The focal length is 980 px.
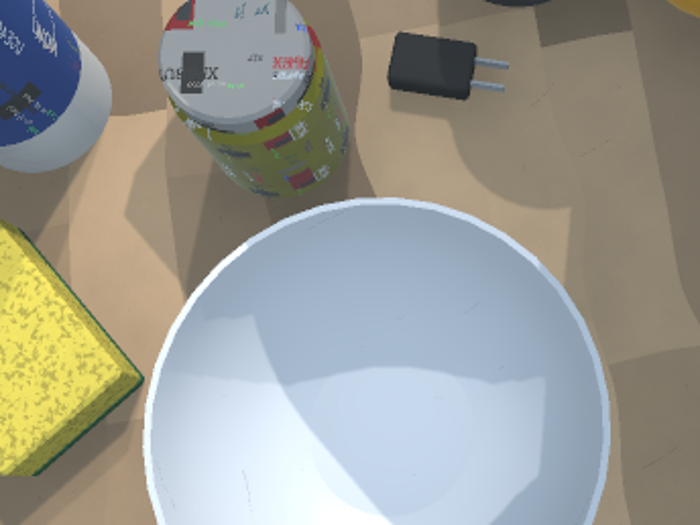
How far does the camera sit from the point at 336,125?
0.466 meters

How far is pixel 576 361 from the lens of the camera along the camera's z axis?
414 millimetres

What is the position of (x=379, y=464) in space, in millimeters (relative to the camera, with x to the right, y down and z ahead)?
(14, 95, 463)

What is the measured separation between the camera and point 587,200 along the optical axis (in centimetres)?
48.1

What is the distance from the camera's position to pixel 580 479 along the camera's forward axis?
0.405m

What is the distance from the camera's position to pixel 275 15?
41.1 cm

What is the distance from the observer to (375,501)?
18.11 inches

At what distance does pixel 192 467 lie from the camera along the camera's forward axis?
43.8 centimetres

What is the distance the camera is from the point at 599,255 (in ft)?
1.557

